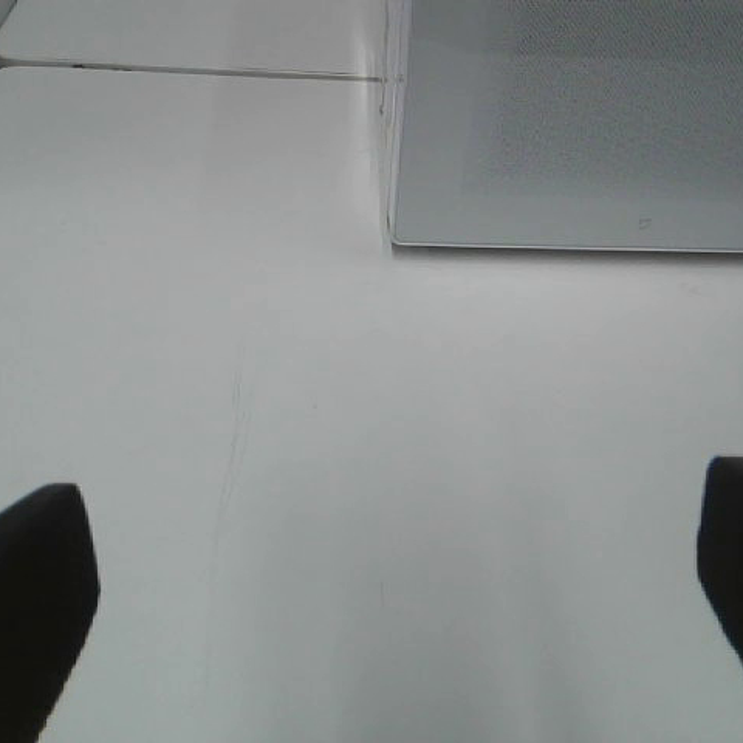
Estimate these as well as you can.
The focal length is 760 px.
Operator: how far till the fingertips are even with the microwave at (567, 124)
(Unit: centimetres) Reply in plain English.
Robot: The remaining forward travel before the fingers are even with the microwave at (567, 124) is 39.1 cm.
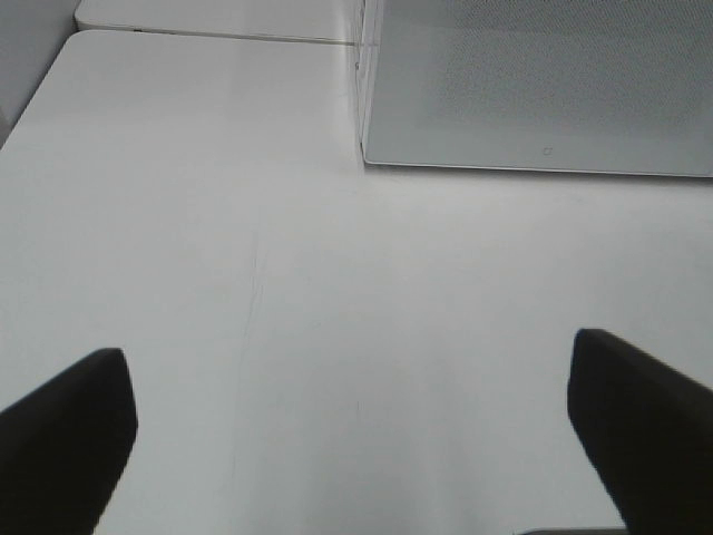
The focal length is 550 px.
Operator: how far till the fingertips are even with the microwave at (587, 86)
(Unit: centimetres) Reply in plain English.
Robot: The remaining forward travel before the fingers are even with the microwave at (587, 86) is 39.3 cm.
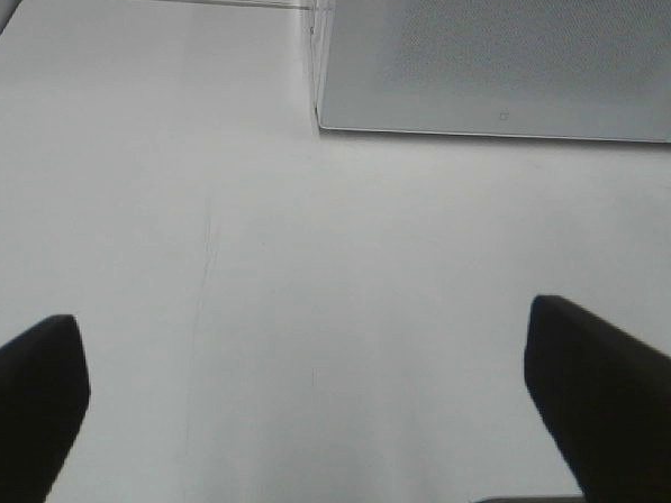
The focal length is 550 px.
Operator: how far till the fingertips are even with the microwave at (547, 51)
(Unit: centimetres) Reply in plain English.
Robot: The remaining forward travel before the fingers are even with the microwave at (547, 51) is 39.3 cm.
